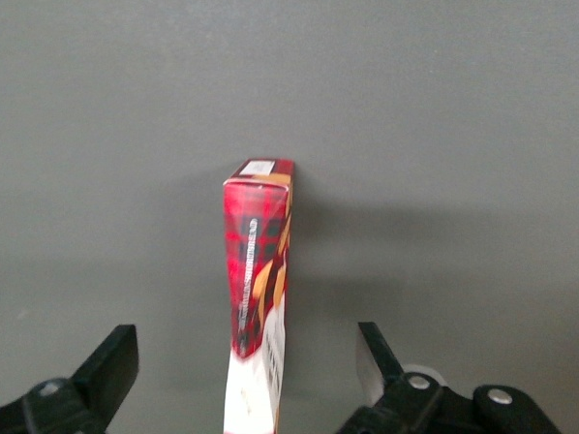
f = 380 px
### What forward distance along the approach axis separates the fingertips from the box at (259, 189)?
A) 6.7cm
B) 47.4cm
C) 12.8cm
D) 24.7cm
A

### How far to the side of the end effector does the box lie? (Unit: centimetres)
0.6cm right

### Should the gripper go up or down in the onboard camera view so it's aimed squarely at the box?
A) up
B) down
A

